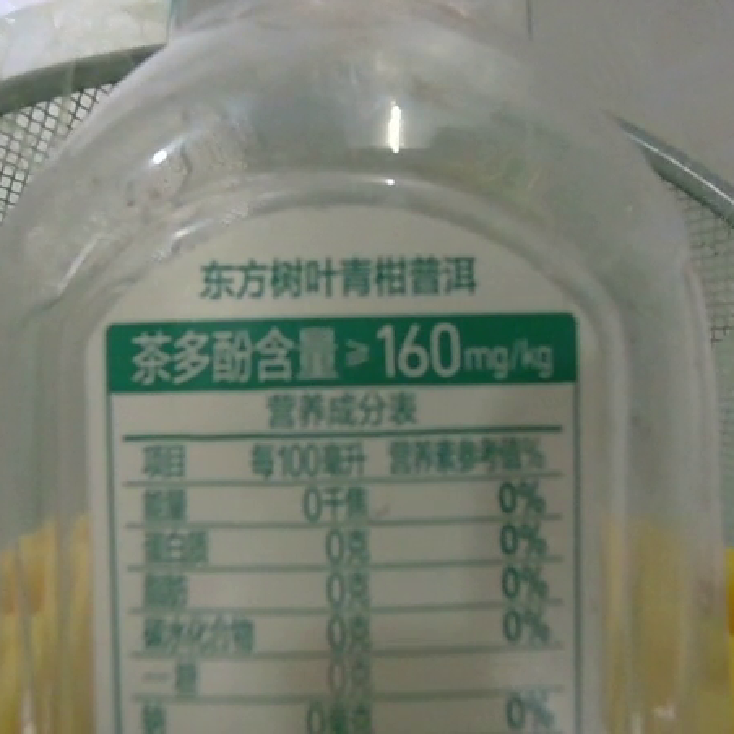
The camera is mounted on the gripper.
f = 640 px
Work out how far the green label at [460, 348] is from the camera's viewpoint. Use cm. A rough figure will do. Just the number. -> 5
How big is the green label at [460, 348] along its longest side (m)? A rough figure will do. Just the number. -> 0.04
